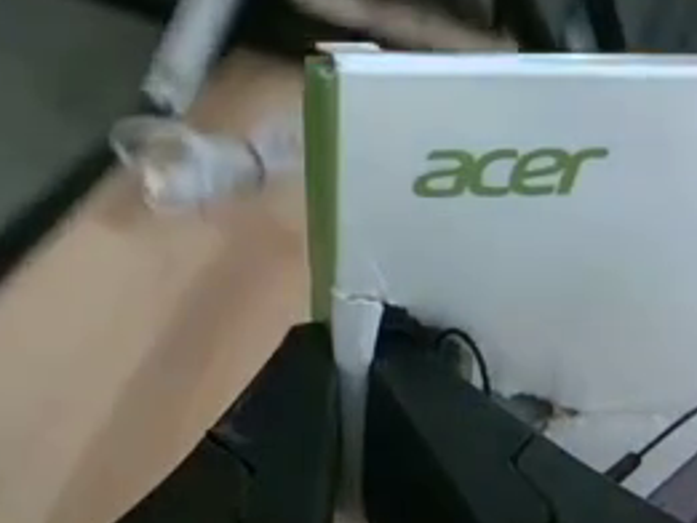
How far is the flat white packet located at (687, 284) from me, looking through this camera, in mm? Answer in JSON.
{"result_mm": 113}
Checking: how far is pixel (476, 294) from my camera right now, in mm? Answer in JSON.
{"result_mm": 109}
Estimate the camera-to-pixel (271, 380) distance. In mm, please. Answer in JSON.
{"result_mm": 89}
